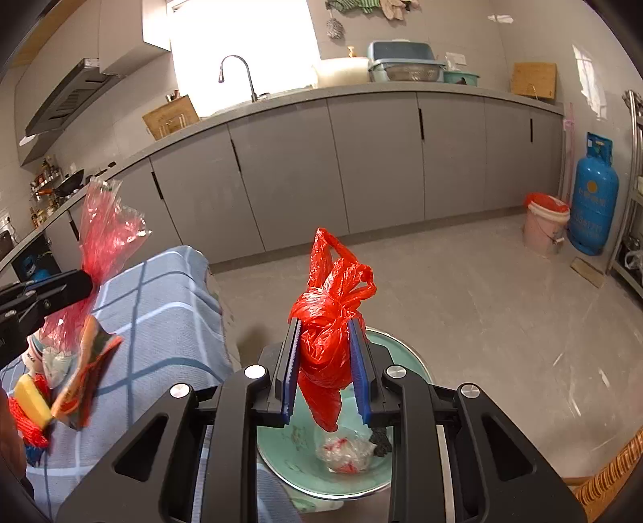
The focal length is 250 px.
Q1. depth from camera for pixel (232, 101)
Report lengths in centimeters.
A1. 125.1 centimetres.

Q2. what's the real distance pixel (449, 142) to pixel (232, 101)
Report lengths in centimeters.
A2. 129.4 centimetres.

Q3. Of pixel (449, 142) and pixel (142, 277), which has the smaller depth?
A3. Pixel (142, 277).

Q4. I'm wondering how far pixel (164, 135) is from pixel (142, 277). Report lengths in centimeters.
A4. 135.6 centimetres.

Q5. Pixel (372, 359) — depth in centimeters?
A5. 8.9 centimetres.

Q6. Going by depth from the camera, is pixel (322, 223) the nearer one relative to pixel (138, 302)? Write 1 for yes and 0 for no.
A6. 0

